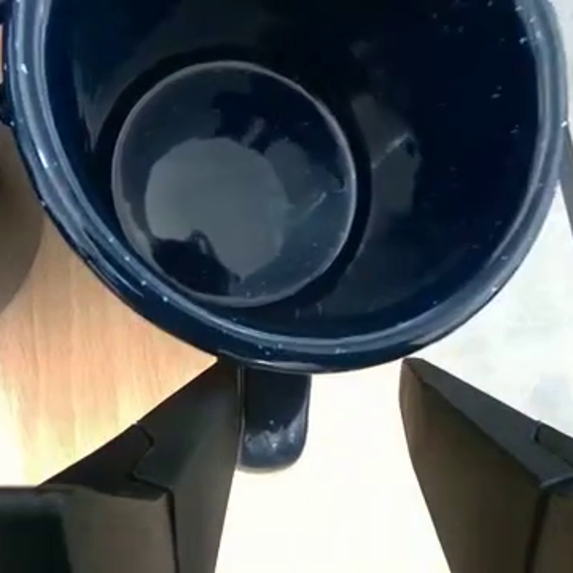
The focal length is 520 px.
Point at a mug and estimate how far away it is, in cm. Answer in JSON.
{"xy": [292, 152], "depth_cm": 13.6}
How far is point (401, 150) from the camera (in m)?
0.123
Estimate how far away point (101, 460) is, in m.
0.063
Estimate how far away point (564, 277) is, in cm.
130.1
